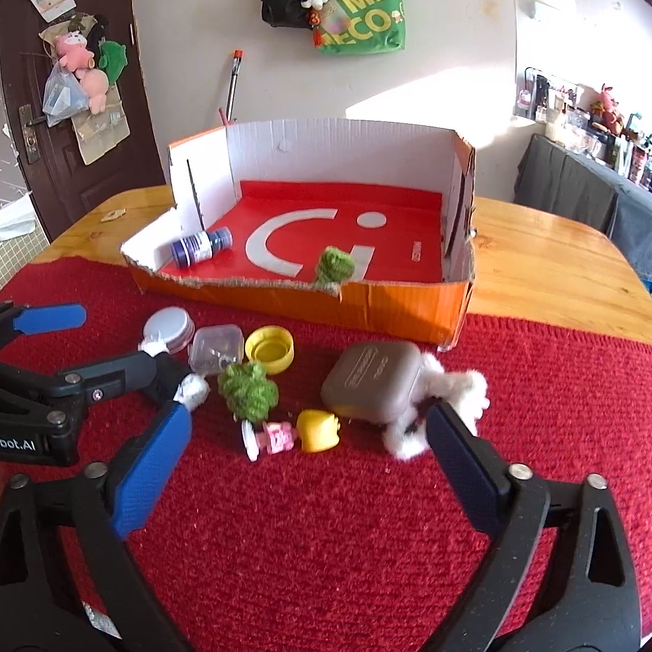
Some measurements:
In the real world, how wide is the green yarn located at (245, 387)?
2.7 cm
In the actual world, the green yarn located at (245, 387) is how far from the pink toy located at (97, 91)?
148.4 cm
